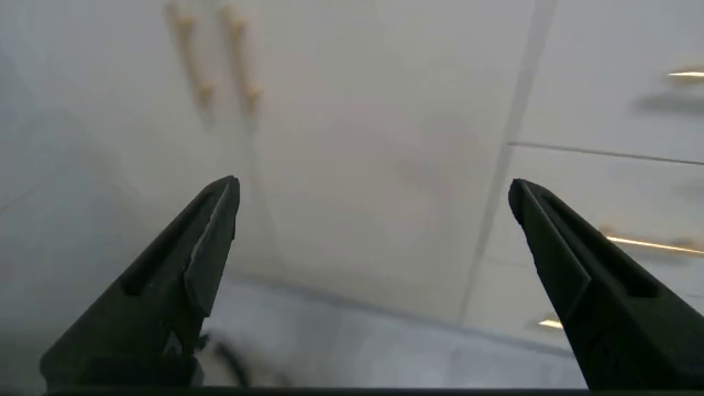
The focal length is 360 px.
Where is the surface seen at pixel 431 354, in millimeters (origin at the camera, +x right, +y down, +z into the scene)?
(166, 327, 756)

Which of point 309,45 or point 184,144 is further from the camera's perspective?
point 184,144

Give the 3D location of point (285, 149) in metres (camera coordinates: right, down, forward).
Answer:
(-0.101, -0.074, 0.549)

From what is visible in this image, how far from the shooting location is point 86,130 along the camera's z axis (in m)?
0.667

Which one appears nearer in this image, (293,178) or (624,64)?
(624,64)

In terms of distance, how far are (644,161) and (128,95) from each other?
71.1 cm

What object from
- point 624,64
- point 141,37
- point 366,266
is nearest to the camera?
point 624,64

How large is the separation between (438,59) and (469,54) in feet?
0.105

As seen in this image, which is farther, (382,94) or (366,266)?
(366,266)

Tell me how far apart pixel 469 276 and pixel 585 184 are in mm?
238

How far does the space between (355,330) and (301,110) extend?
0.535 metres

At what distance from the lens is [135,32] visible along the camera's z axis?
0.483m

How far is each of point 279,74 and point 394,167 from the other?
0.643ft

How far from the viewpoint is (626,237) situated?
469 mm

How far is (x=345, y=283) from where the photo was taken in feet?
2.422

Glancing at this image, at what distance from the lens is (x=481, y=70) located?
0.388 metres

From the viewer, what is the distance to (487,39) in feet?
1.204

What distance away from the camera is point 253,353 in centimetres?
81.3

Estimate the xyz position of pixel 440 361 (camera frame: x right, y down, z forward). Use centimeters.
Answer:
(18.2, 33.6, 74.5)

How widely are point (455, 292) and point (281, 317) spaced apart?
43.4 centimetres

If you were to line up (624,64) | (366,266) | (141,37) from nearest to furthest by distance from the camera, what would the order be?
1. (624,64)
2. (141,37)
3. (366,266)

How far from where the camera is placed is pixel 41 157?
0.683 metres

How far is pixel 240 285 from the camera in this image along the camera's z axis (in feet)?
3.057
